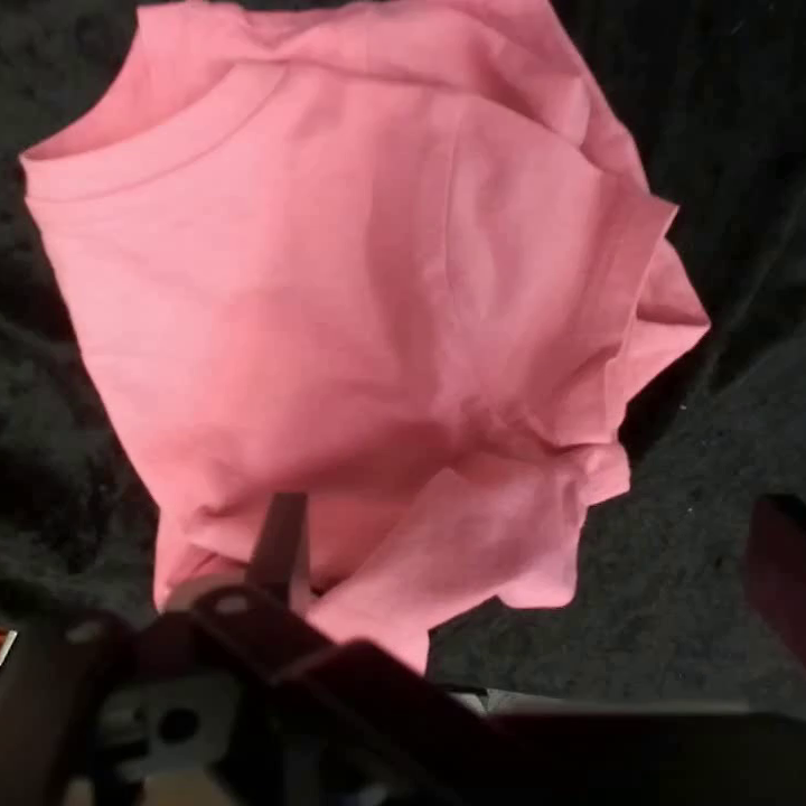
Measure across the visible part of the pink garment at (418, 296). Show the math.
True span ~ 18.7 cm
Endpoints: (100, 398), (674, 215)
Span in pixels = sqrt((674 - 100)**2 + (398 - 215)**2) = 602 px
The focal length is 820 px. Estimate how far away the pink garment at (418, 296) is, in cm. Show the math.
Distance = focal length * true span / span in pixels = 820 * 18.7 / 602 = 25.5 cm
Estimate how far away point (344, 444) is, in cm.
25.6
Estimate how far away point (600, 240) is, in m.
0.257
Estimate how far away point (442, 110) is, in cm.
23.2
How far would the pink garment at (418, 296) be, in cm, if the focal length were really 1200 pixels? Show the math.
Distance = focal length * true span / span in pixels = 1200 * 18.7 / 602 = 37.3 cm
